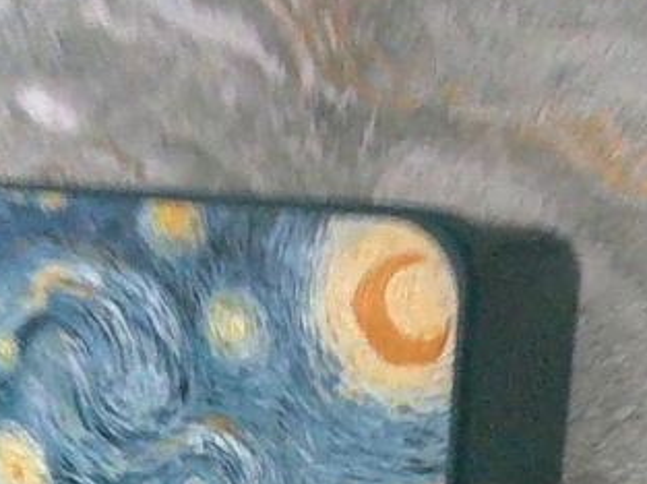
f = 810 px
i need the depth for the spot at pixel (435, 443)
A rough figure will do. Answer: 5in, roughly.
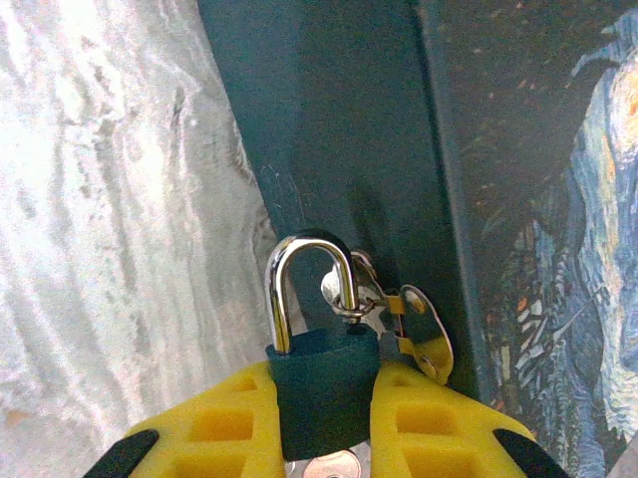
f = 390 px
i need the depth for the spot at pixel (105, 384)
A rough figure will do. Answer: 4in, roughly.
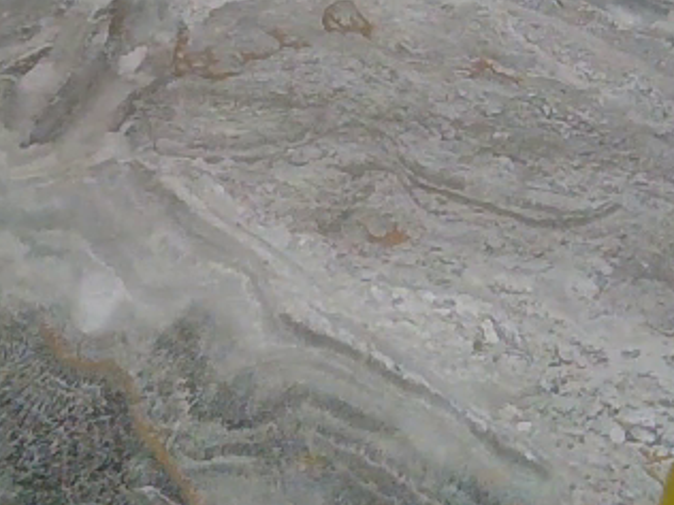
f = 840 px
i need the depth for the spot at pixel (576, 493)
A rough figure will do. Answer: 7in, roughly.
